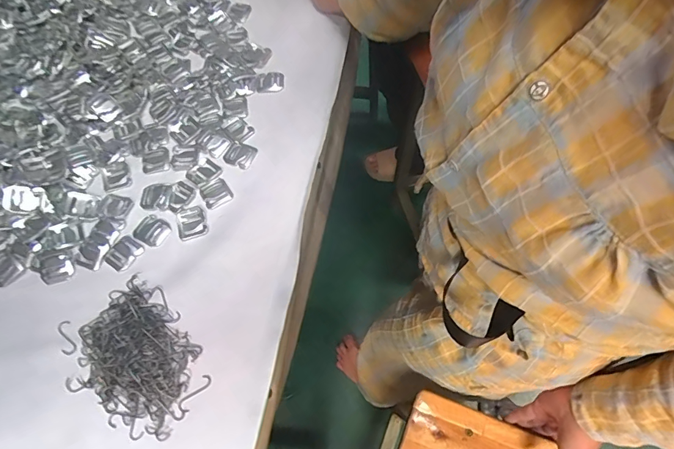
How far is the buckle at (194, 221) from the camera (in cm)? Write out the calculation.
Edges: (193, 206), (193, 239)
Real size ≈ 3.5 cm
Size in the image = 239 − 206 = 33 px
Focal length ≈ 400 px
Distance = focal length × real size / size in the image = 400 × 3.5 / 33 = 42.4 cm
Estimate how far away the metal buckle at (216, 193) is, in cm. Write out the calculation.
Edges: (202, 200), (228, 186)
Real size ≈ 3.3 cm
Size in the image = √((228 − 202)² + (200 − 186)²) = 30 px
Distance = focal length × real size / size in the image = 400 × 3.3 / 30 = 44.0 cm
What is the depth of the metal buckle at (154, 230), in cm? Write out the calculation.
Edges: (163, 218), (144, 243)
Real size ≈ 3.4 cm
Size in the image = √((163 − 144)² + (243 − 218)²) = 31 px
Distance = focal length × real size / size in the image = 400 × 3.4 / 31 = 43.9 cm
